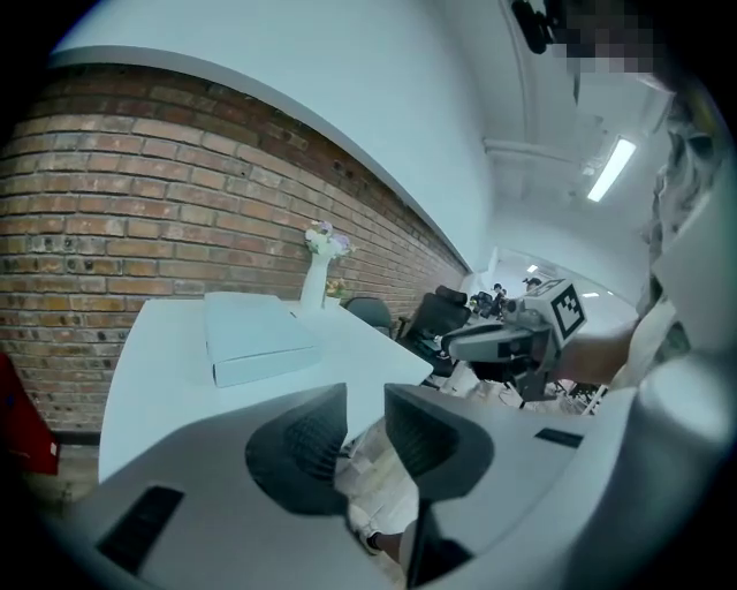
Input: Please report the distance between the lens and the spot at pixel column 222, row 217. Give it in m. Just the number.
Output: 0.45
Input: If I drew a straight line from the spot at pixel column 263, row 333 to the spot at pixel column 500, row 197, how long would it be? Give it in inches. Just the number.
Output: 171
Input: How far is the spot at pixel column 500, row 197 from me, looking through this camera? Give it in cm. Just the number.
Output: 278
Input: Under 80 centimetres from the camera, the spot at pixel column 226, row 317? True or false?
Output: true
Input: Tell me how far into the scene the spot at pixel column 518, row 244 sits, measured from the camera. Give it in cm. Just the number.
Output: 256
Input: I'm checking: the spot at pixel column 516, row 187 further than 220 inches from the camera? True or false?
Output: false
